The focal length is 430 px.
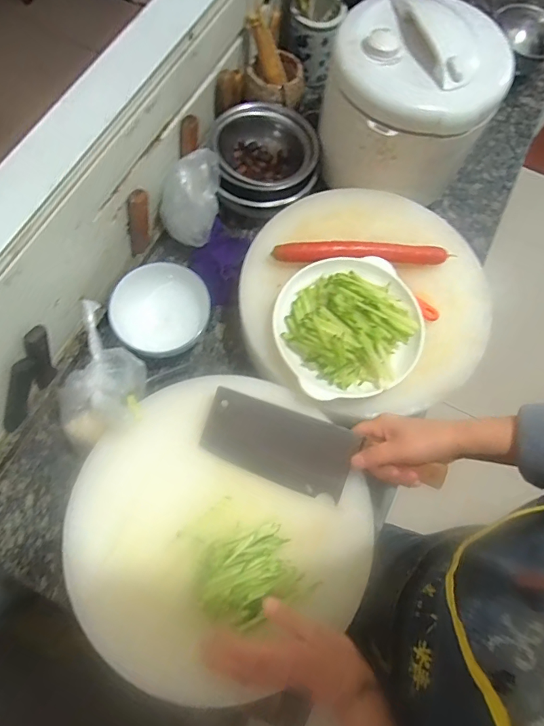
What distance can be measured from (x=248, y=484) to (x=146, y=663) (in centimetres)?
21.7

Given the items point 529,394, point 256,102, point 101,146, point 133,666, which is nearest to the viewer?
point 133,666

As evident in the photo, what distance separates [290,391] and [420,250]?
29.2 cm

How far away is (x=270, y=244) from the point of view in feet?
2.087

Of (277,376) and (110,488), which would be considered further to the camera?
(277,376)

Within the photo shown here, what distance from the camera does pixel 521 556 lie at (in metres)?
0.285

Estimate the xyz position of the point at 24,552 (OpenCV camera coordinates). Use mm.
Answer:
(-342, 262, 591)

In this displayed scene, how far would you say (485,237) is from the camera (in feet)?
2.605

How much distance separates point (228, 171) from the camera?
70.0 cm

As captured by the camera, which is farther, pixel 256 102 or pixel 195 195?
pixel 256 102

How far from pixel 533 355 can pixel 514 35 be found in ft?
4.311

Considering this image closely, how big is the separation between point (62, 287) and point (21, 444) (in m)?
0.247

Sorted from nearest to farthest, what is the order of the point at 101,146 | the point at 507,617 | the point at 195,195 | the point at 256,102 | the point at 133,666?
1. the point at 507,617
2. the point at 133,666
3. the point at 101,146
4. the point at 195,195
5. the point at 256,102

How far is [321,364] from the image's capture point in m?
0.568

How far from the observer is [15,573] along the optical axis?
58.2 centimetres

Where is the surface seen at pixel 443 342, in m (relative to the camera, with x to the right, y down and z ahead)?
(0.249, -0.030, 0.621)

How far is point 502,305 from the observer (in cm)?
189.1

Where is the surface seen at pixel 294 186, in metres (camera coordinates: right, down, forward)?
(0.037, -0.293, 0.713)

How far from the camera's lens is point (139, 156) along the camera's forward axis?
24.20 inches

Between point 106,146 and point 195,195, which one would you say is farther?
point 195,195

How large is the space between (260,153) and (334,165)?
141 millimetres

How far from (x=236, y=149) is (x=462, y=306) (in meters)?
0.481

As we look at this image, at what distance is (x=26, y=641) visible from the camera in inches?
32.24
